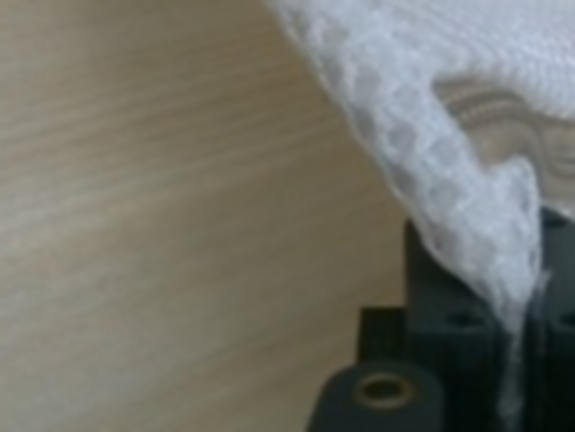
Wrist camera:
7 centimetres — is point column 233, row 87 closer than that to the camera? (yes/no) no
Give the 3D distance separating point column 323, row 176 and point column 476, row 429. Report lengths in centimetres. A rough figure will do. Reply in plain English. About 7 centimetres, straight-line.
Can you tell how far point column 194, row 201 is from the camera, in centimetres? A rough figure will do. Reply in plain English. The camera is 13 centimetres from point column 194, row 201.
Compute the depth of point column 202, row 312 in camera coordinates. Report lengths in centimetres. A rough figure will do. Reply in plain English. Looks like 13 centimetres.
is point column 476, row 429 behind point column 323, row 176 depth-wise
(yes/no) no
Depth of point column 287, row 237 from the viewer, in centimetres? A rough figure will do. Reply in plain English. 14 centimetres.
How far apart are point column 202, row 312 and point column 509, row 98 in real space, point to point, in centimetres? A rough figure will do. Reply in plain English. Around 6 centimetres.
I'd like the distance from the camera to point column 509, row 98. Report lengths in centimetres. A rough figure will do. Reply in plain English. It's 13 centimetres away.
